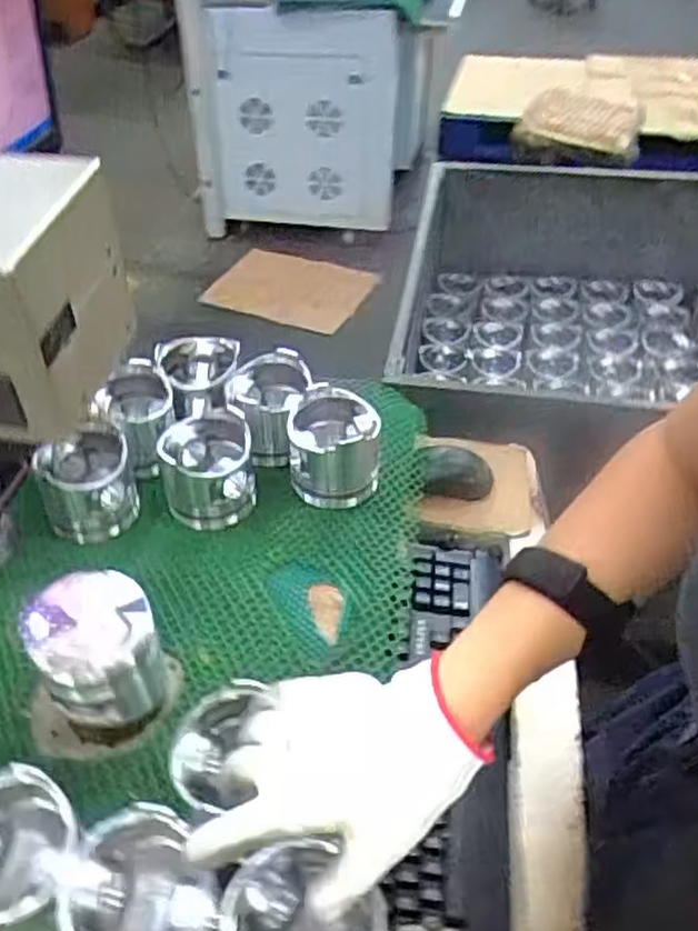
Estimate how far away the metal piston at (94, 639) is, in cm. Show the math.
Edges: (93, 570), (93, 729)
Physical span ≈ 12.1 cm
Apparent span = 729 - 570 = 159 px
Focal length ≈ 780 px
Distance = focal length × physical span / apparent span = 780 × 12.1 / 159 = 59.4 cm
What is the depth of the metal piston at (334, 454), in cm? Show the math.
Edges: (333, 384), (334, 510)
Physical span ≈ 12.7 cm
Apparent span = √((334 - 333)² + (510 - 384)²) = 126 px
Distance = focal length × physical span / apparent span = 780 × 12.7 / 126 = 78.6 cm
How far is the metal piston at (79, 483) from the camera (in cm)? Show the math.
Edges: (71, 436), (108, 540)
Physical span ≈ 11.0 cm
Apparent span = √((108 - 71)² + (540 - 436)²) = 110 px
Distance = focal length × physical span / apparent span = 780 × 11.0 / 110 = 78.0 cm
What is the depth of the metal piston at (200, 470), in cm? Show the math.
Edges: (207, 409), (207, 531)
Physical span ≈ 12.2 cm
Apparent span = 531 - 409 = 122 px
Distance = focal length × physical span / apparent span = 780 × 12.2 / 122 = 78.0 cm
